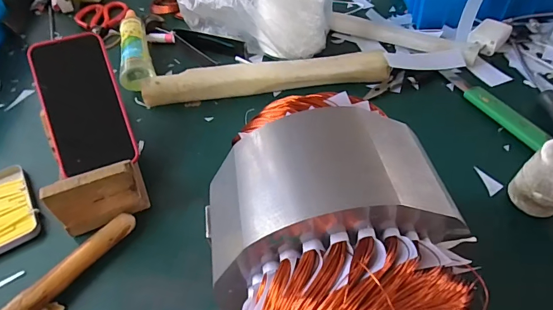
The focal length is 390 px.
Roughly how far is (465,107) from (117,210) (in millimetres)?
424

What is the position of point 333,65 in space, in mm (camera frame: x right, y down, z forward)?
(78, -122, 528)

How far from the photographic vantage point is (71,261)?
358 mm

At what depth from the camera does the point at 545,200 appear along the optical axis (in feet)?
1.14

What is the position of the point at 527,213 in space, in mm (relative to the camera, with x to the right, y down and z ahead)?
(237, 55, 367)

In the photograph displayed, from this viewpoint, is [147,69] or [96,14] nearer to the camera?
[147,69]

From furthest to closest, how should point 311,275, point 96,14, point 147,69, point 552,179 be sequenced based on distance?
point 96,14, point 147,69, point 552,179, point 311,275

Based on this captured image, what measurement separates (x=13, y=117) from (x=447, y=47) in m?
0.62

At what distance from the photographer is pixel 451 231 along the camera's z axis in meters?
0.21

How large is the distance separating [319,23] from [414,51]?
0.467ft

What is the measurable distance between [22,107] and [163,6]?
31.4 cm

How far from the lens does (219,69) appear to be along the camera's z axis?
1.733 feet

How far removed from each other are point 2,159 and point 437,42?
0.65m

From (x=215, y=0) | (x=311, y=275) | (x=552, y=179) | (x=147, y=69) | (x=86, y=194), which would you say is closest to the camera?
(x=311, y=275)

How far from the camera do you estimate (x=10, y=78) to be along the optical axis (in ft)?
1.99

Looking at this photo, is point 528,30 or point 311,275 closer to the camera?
point 311,275

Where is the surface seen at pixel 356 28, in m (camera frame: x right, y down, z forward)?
(0.125, -0.198, 0.607)

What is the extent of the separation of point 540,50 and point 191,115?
0.49 m

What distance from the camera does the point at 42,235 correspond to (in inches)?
15.97

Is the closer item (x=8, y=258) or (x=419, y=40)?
(x=8, y=258)

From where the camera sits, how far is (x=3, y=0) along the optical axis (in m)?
0.71

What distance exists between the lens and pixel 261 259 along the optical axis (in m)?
0.21

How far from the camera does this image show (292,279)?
0.19 meters
